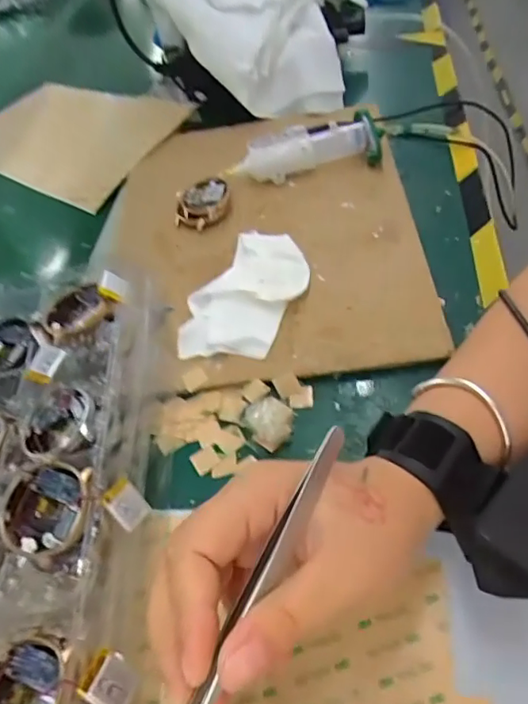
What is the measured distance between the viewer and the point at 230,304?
383 mm

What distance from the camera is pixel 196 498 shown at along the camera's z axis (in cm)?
31.8

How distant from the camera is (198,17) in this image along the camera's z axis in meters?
0.540

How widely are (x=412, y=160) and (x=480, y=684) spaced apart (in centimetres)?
42.7

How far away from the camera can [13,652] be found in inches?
9.14

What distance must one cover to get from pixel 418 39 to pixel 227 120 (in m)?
0.286

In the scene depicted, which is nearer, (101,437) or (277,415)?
(101,437)

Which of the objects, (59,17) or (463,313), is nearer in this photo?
(463,313)

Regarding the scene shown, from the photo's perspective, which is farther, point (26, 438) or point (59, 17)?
point (59, 17)

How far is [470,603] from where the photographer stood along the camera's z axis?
9.85 inches

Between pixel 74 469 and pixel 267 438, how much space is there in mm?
111

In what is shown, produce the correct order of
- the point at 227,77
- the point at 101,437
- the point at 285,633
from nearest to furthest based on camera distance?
the point at 285,633
the point at 101,437
the point at 227,77

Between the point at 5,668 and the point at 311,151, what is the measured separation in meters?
0.417

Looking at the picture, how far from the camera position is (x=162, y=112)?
25.00 inches

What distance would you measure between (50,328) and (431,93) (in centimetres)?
61.6

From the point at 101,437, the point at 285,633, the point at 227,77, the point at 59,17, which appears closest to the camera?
the point at 285,633

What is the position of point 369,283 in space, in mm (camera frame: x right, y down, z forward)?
(78, -51, 387)

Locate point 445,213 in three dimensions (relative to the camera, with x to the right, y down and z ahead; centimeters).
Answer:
(15.4, -11.7, 43.7)

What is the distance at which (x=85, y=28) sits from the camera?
1.155 metres

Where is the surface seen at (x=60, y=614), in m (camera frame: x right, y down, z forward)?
(-0.092, 0.120, 0.250)

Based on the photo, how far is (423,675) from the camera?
23.8 centimetres

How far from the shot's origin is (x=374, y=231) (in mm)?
421

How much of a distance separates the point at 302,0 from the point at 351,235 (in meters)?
0.276
